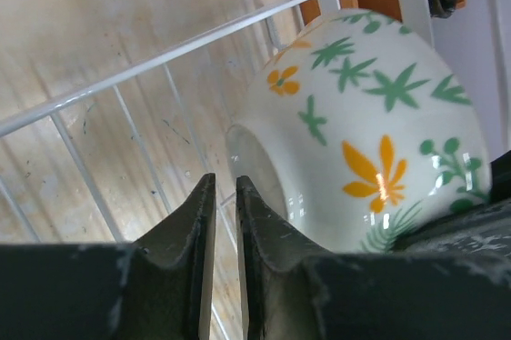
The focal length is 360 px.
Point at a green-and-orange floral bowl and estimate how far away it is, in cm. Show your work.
Pixel: (354, 135)
Opposite edges: (272, 59), (449, 213)
Size in the image = sqrt((449 - 272)**2 + (213 - 59)**2) = 235 px
Physical size ~ 8.5 cm
Depth = focal length * physical size / size in the image = 360 * 8.5 / 235 = 13.0 cm
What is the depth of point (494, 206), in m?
0.110
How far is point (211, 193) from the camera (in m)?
0.123
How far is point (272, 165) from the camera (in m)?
0.134
